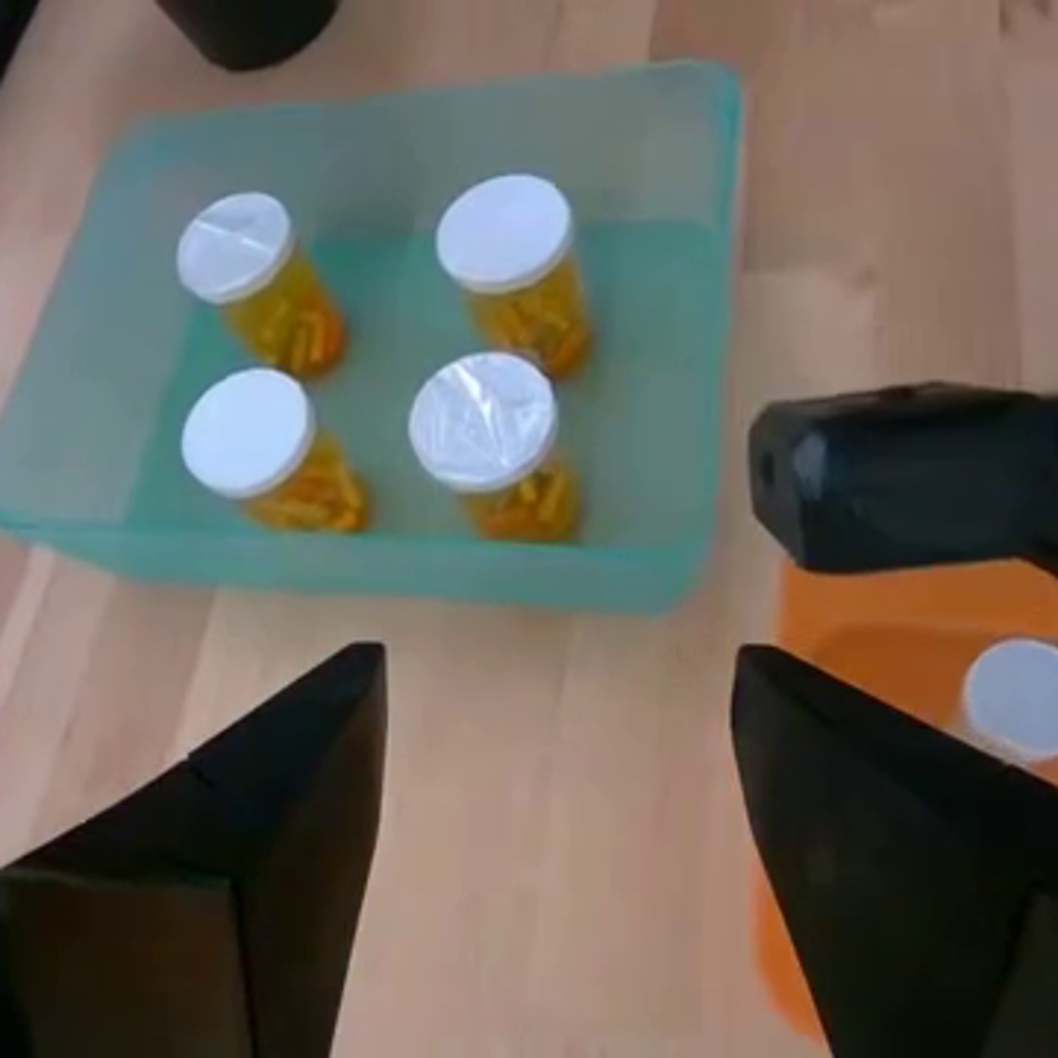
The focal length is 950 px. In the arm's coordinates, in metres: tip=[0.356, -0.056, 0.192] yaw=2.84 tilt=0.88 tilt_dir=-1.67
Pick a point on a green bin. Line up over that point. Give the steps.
Green bin: at (668, 559)
Where the gripper would land: (663, 924)
Offset right in the image ≈ 0.013 m
Offset up in the image ≈ 0.088 m
Image right, in the arm's axes = (cos(yaw), sin(yaw)) = (cos(2.84), sin(2.84)) = (-0.955, 0.297)
Image up, in the arm's axes = (-sin(yaw), cos(yaw)) = (-0.297, -0.955)
Move = offset right × image right + offset up × image up = 0.013 × (-0.955, 0.297) + 0.088 × (-0.297, -0.955) = (-0.039, -0.080) m
New position = tip + move = (0.356, -0.056) + (-0.039, -0.080) = (0.317, -0.136) m
Length of the move = √((-0.039)² + (-0.080)²) = 0.089 m
Lined up to begin with (within 0.02 m)? 0.089 ≥ 0.02, so no
